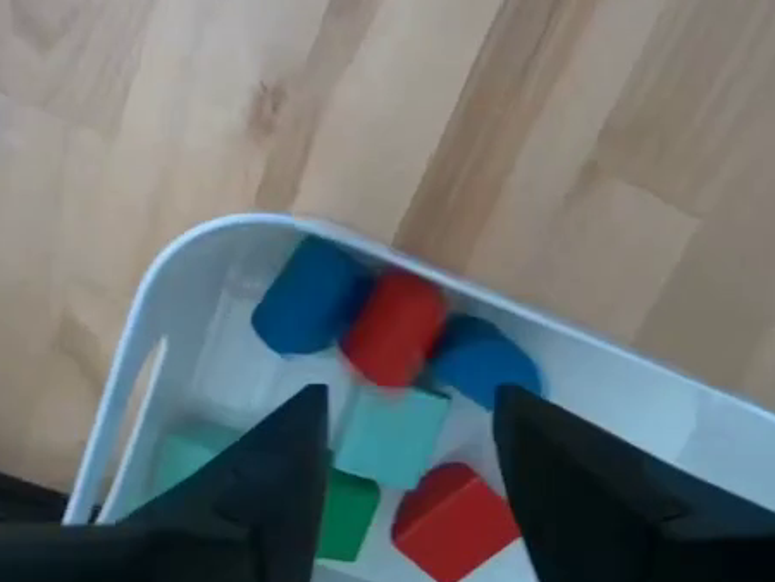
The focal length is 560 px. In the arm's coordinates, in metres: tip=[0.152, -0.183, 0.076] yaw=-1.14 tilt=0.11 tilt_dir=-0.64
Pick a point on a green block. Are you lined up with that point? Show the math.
Green block: pixel (352, 501)
Spot straight below the gripper: (372, 329)
Error right in the picture ≈ -0.005 m
Error up in the picture ≈ -0.066 m
Picture right, in the arm's axes = (cos(yaw), sin(yaw)) = (cos(-1.14), sin(-1.14)) = (0.418, -0.909)
Picture up, in the arm's axes = (-sin(yaw), cos(yaw)) = (0.909, 0.418)
Move = error right · picture right + error up · picture up = -0.005 · (0.418, -0.909) + (-0.066) · (0.909, 0.418) = (-0.062, -0.023) m
Goal = tip + move = (0.152, -0.183) + (-0.062, -0.023) = (0.090, -0.206) m
Length of the move = √((-0.062)² + (-0.023)²) = 0.066 m
Lined up (within 0.02 m)? 0.066 ≥ 0.02, so no
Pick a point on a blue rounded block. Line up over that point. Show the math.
Blue rounded block: pixel (309, 307)
Spot straight below the gripper: (372, 329)
Error right in the picture ≈ -0.017 m
Error up in the picture ≈ 0.004 m
Picture right, in the arm's axes = (cos(yaw), sin(yaw)) = (cos(-1.14), sin(-1.14)) = (0.418, -0.909)
Picture up, in the arm's axes = (-sin(yaw), cos(yaw)) = (0.909, 0.418)
Move = error right · picture right + error up · picture up = -0.017 · (0.418, -0.909) + 0.004 · (0.909, 0.418) = (-0.003, 0.017) m
Goal = tip + move = (0.152, -0.183) + (-0.003, 0.017) = (0.149, -0.166) m
Length of the move = √((-0.003)² + 0.017²) = 0.017 m
Lined up before moving (within 0.02 m)? 0.017 < 0.02, so yes
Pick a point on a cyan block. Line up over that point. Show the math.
Cyan block: pixel (396, 419)
Spot straight below the gripper: (372, 329)
Error right in the picture ≈ 0.010 m
Error up in the picture ≈ -0.035 m
Picture right, in the arm's axes = (cos(yaw), sin(yaw)) = (cos(-1.14), sin(-1.14)) = (0.418, -0.909)
Picture up, in the arm's axes = (-sin(yaw), cos(yaw)) = (0.909, 0.418)
Move = error right · picture right + error up · picture up = 0.010 · (0.418, -0.909) + (-0.035) · (0.909, 0.418) = (-0.028, -0.024) m
Goal = tip + move = (0.152, -0.183) + (-0.028, -0.024) = (0.124, -0.207) m
Length of the move = √((-0.028)² + (-0.024)²) = 0.037 m
Lined up before moving (within 0.02 m)? 0.037 ≥ 0.02, so no
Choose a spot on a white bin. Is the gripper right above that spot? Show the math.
White bin: pixel (221, 379)
Spot straight below the gripper: (372, 329)
Error right in the picture ≈ -0.049 m
Error up in the picture ≈ -0.028 m
Picture right, in the arm's axes = (cos(yaw), sin(yaw)) = (cos(-1.14), sin(-1.14)) = (0.418, -0.909)
Picture up, in the arm's axes = (-sin(yaw), cos(yaw)) = (0.909, 0.418)
Move = error right · picture right + error up · picture up = -0.049 · (0.418, -0.909) + (-0.028) · (0.909, 0.418) = (-0.046, 0.033) m
Goal = tip + move = (0.152, -0.183) + (-0.046, 0.033) = (0.106, -0.150) m
Length of the move = √((-0.046)² + 0.033²) = 0.057 m
Lined up (within 0.02 m)? 0.057 ≥ 0.02, so no
